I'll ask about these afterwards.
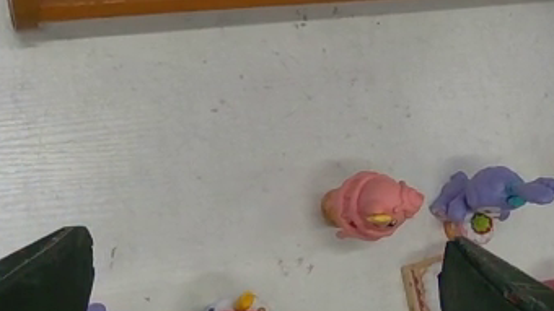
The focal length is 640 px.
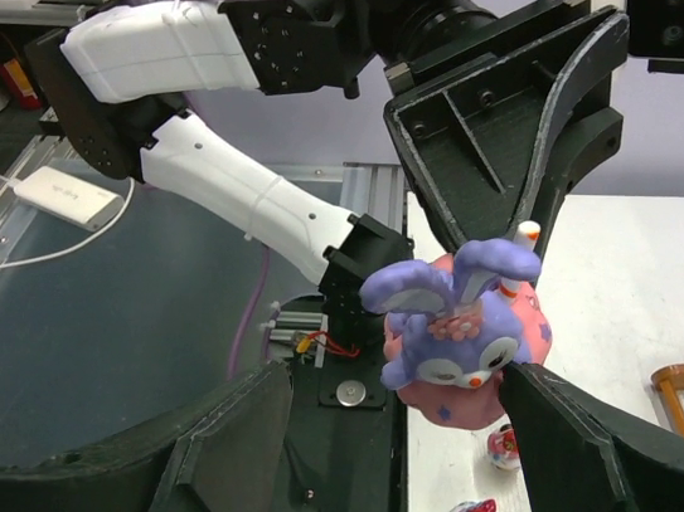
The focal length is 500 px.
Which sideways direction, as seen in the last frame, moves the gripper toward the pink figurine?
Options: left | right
right
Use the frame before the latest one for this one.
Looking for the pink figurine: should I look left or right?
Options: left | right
right
